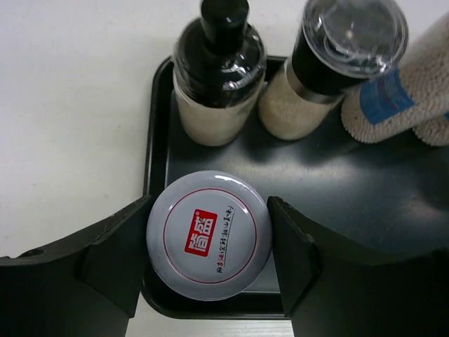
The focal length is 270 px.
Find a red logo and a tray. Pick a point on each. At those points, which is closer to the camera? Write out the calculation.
Red logo: pixel (201, 227), depth ≈ 13.3 cm
Tray: pixel (381, 194), depth ≈ 27.5 cm
Depths: 13.3 < 27.5
Closer to the camera: red logo
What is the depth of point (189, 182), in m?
0.134
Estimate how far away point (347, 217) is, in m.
0.268
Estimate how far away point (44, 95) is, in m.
0.268
